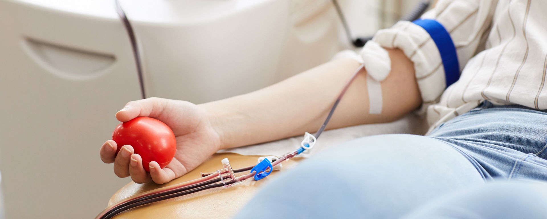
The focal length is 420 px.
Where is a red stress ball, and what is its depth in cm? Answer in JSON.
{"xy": [147, 140], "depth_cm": 41.3}
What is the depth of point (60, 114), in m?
0.599
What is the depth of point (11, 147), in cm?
60.3
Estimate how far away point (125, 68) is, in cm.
59.6
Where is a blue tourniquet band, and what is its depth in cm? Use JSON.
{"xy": [443, 48], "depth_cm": 58.2}
